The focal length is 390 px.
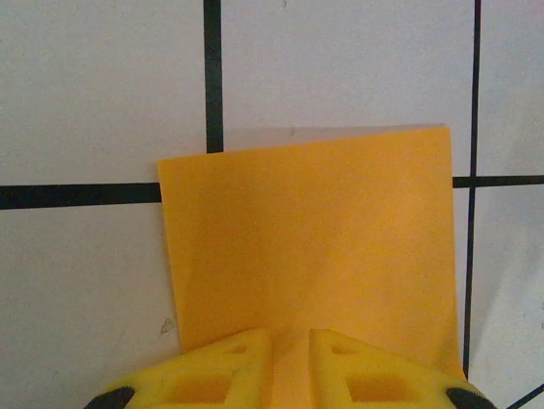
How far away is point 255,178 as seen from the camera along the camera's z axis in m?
0.09

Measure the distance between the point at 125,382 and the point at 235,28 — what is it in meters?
0.07

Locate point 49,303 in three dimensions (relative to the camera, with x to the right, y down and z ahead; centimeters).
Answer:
(-4.0, 1.8, 7.0)

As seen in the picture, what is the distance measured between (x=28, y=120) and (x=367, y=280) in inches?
3.55

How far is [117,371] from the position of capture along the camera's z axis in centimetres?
7.7

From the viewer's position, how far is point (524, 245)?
0.16 metres

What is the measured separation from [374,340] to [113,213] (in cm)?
8.3

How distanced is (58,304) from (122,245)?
0.049 feet

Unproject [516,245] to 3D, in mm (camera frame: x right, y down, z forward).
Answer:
(102, 17, 157)

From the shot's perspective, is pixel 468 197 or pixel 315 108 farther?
pixel 468 197

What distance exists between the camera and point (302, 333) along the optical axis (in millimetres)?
100

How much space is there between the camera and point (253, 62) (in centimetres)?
8.8

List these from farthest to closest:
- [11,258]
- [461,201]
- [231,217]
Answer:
1. [461,201]
2. [231,217]
3. [11,258]

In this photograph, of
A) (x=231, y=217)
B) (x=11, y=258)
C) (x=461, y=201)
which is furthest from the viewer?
(x=461, y=201)

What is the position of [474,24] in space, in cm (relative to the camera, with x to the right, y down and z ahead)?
(7.0, -6.2, 13.1)

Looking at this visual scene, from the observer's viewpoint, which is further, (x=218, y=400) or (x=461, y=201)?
(x=461, y=201)

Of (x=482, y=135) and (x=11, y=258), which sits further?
(x=482, y=135)

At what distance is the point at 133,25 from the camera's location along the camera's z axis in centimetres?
7.4

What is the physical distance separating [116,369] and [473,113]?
0.441 ft

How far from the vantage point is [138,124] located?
0.08 meters

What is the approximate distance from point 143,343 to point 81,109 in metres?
0.05

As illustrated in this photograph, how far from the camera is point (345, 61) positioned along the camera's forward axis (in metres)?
0.10

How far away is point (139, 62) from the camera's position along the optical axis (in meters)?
0.07
